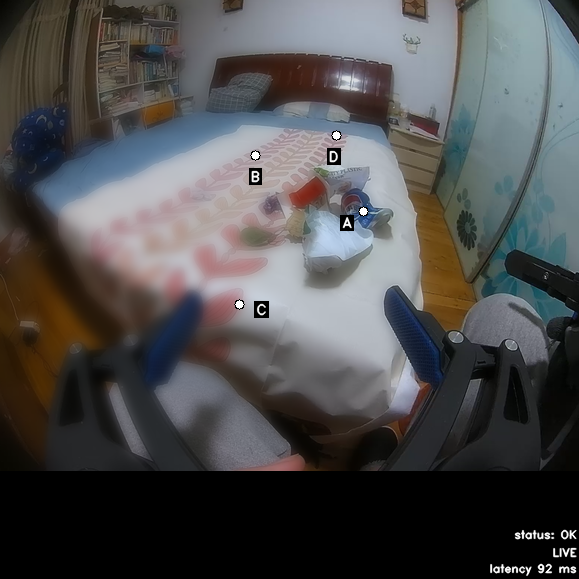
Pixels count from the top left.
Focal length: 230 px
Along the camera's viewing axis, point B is 814 mm out.
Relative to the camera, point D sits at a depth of 1076 mm.
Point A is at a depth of 399 mm.
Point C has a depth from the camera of 242 mm.
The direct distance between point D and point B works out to 493 mm.
